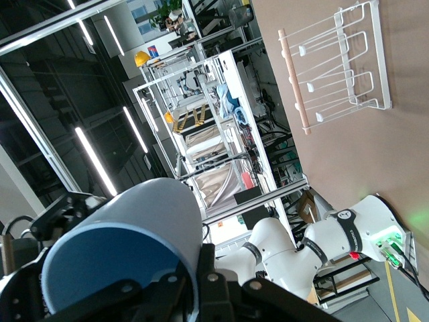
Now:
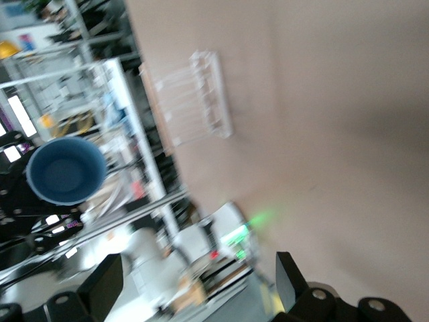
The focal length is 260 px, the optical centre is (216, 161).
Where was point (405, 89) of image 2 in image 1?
out of view
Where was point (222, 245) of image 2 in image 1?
[367, 246]
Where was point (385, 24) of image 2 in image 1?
out of view
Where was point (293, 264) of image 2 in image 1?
on the gripper
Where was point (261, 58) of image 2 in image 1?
out of view
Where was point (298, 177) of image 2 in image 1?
out of view
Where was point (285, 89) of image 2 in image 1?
out of view
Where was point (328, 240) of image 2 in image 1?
out of view
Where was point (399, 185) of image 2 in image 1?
out of view
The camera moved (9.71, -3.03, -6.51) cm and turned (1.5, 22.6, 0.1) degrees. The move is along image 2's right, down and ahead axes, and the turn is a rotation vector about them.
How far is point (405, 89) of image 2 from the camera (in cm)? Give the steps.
In image 1: out of view, so can't triangulate
Estimated depth ≈ 30.4 cm
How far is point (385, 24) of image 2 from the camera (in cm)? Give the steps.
In image 1: out of view, so can't triangulate
Estimated depth ≈ 29.7 cm
